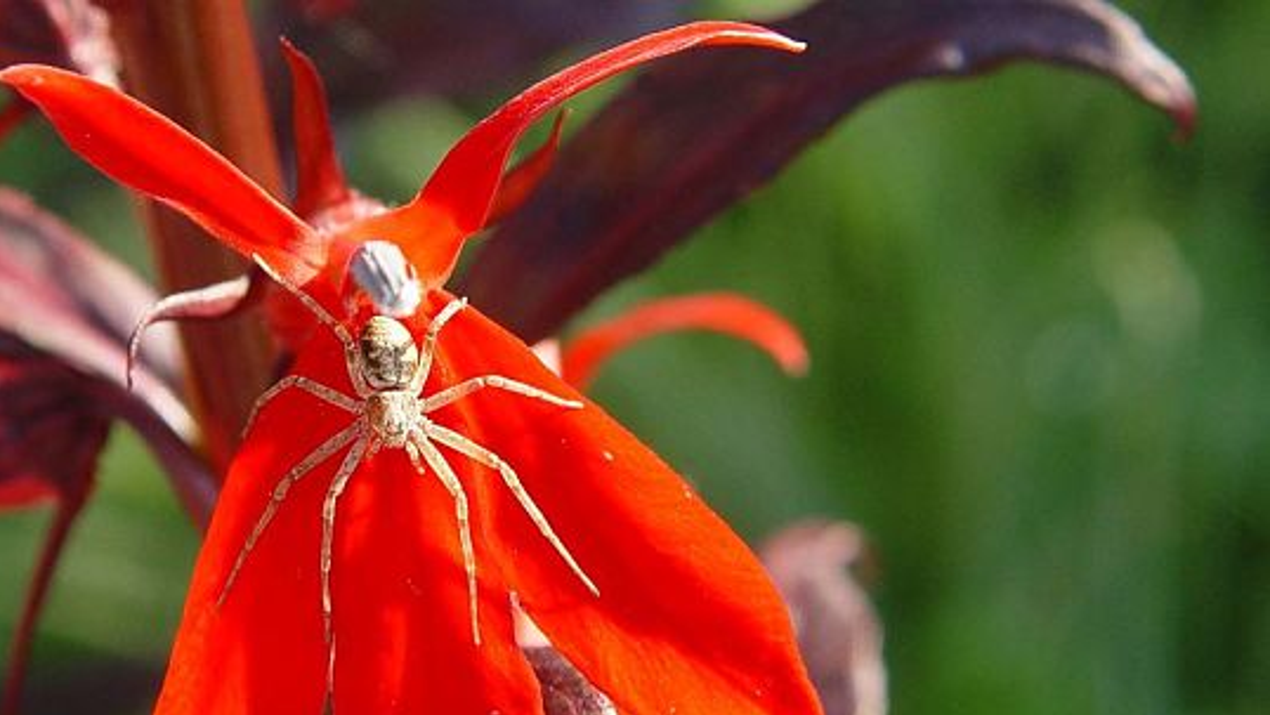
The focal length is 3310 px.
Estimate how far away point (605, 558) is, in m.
0.13
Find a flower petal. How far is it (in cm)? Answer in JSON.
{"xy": [244, 645], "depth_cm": 13.3}
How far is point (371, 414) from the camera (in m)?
0.14
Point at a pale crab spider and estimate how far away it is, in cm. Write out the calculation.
Position in the image: (395, 411)
Edge pixels: (357, 251), (475, 643)
Span in the image = sqrt((475 - 357)^2 + (643 - 251)^2) = 409 px
Physical span: about 1.7 cm
Depth = focal length * physical span / span in the image = 3310 * 1.7 / 409 = 13.8 cm
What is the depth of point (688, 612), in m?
0.13
